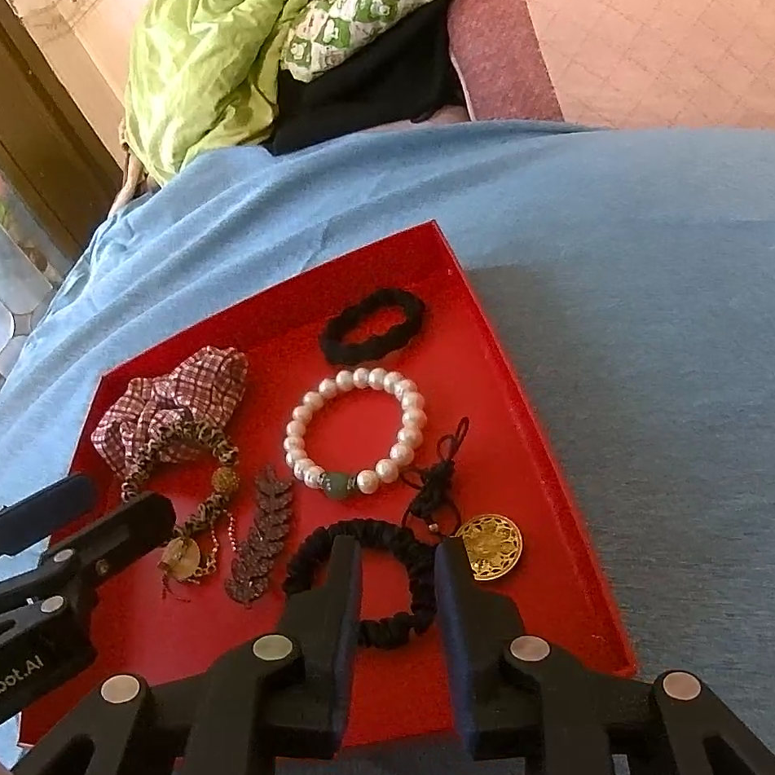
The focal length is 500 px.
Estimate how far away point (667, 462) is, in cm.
16.3
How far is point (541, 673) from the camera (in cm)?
7.2
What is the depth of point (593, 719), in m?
0.060
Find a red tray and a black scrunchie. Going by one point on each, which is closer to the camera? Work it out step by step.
Red tray: at (142, 633), depth ≈ 19.6 cm
Black scrunchie: at (386, 342), depth ≈ 24.4 cm
Comparison: 19.6 < 24.4
Closer: red tray
